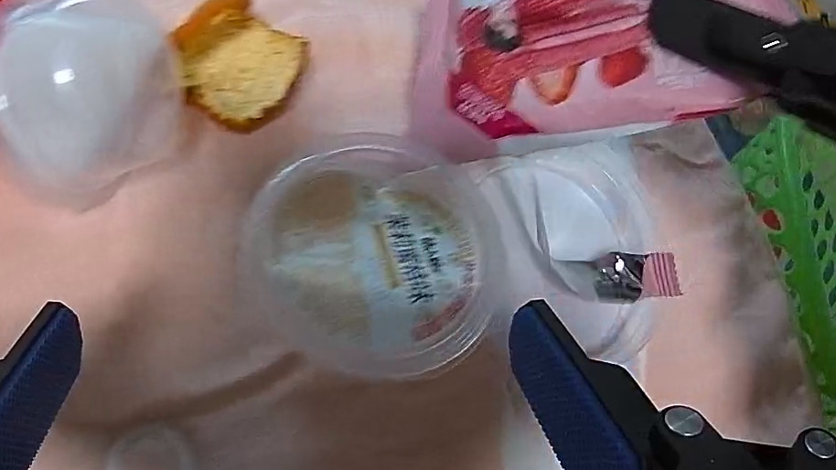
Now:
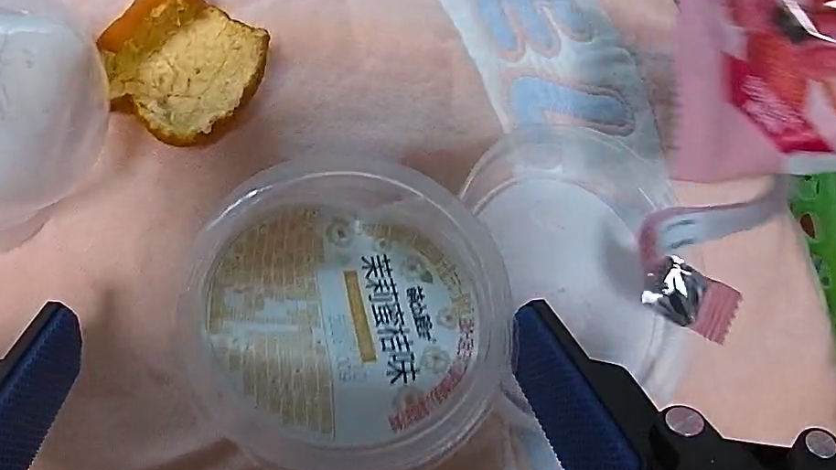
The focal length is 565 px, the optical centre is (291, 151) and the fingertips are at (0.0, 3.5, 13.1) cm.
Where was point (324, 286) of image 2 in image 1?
[358, 234]
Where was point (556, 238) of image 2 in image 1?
[543, 212]
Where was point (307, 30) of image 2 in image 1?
[333, 42]
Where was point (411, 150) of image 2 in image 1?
[422, 135]
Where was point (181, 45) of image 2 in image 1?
[228, 49]
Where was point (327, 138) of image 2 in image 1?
[355, 124]
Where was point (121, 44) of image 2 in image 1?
[184, 46]
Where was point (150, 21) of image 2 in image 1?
[209, 28]
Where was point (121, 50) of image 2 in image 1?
[184, 51]
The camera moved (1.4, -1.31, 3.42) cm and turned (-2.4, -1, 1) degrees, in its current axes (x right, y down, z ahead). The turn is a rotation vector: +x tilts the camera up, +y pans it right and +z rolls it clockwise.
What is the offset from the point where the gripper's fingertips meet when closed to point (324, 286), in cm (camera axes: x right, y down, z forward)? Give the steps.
In image 1: (358, 234)
Lens distortion: small
Corrected for the turn = (358, 234) rotated by (2.4, 1, -1) degrees = (369, 209)
Parallax in y = 209 - 286 = -77 px
Pixels from centre = 209 - 151 = 58 px
Depth = (focal length * move down - pixels from centre * move ahead) / parallax = (565 * (-1.31) - 58 * 3.42) / (-77) = (-740.15 - 198.36) / (-77) = -938.51 / (-77) = 12.2 cm
Right of the camera = (x - centre x) * depth / focal length = (324 - 291) * 12.2 / 565 = 0.7 cm
Down from the camera = (y - centre y) * depth / focal length = (286 - 151) * 12.2 / 565 = 2.9 cm
From the fingertips = (right, down, depth) - fingertips = (0.7, 2.9, 12.2) - (0.0, 3.5, 13.1) = (0.7, -0.6, -0.9) cm
Would closing now pinch that exact spot? yes
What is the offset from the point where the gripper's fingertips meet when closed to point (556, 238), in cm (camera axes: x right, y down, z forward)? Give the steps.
In image 1: (543, 212)
Lens distortion: noticeable, but triangulation still works here
Corrected for the turn = (543, 212) rotated by (2.4, 1, -1) degrees = (555, 184)
Parallax in y = 184 - 238 = -54 px
Pixels from centre = 184 - 151 = 33 px
Depth = (focal length * move down - pixels from centre * move ahead) / parallax = (565 * (-1.31) - 33 * 3.42) / (-54) = (-740.15 - 112.86) / (-54) = -853.01 / (-54) = 15.8 cm
Right of the camera ~ 8.1 cm
Down from the camera ~ 2.6 cm
From the fingertips = (right, down, depth) - fingertips = (8.1, 2.6, 15.8) - (0.0, 3.5, 13.1) = (8.1, -0.9, 2.7) cm
Would closing now pinch that exact spot? no
